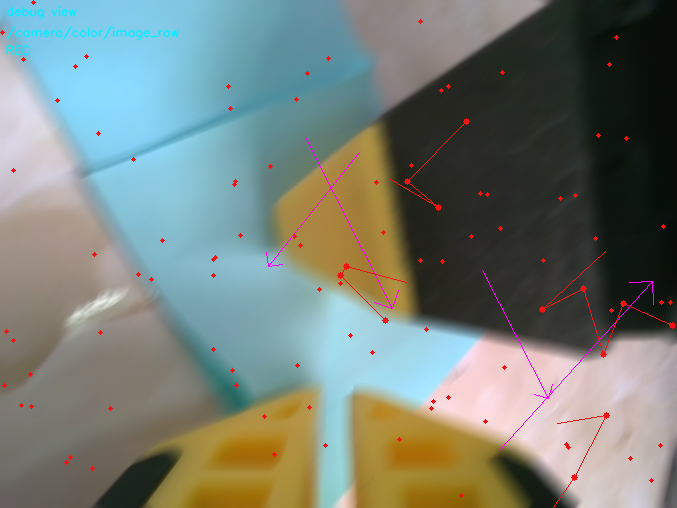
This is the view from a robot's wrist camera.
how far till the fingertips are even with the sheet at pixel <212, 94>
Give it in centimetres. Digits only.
3.8
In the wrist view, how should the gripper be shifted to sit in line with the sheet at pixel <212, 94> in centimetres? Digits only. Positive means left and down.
3.0, -6.3
